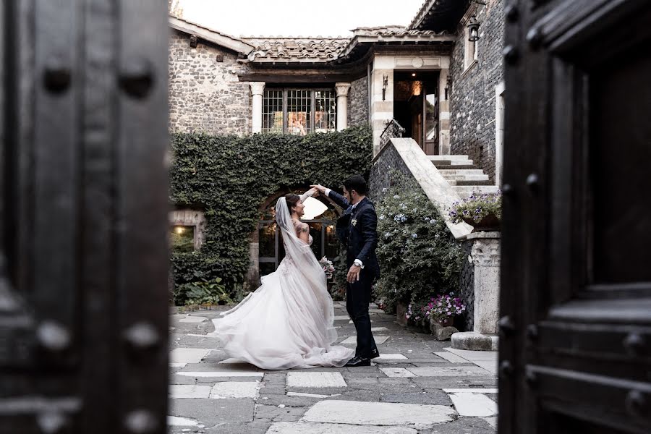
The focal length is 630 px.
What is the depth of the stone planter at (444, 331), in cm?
813.3
